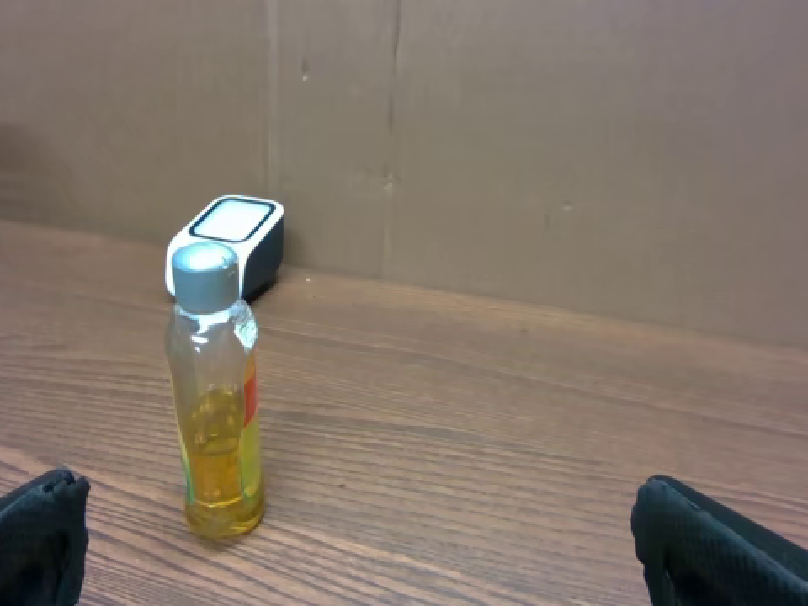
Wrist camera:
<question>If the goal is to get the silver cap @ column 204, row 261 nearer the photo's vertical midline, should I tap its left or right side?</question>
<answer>left</answer>
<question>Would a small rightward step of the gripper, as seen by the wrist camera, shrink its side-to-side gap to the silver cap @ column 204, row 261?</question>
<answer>no</answer>
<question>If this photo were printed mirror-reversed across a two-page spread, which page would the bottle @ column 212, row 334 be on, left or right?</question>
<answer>right</answer>
